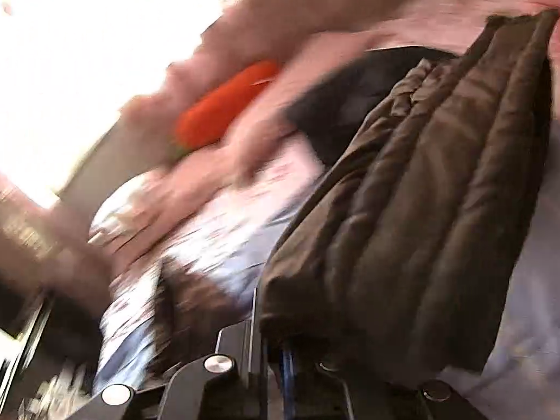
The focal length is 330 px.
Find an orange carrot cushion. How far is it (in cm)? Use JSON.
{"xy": [203, 125], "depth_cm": 131.0}
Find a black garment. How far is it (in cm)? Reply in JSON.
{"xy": [332, 110], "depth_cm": 49.8}
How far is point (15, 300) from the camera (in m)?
1.69
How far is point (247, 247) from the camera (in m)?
0.80
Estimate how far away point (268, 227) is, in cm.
80.1
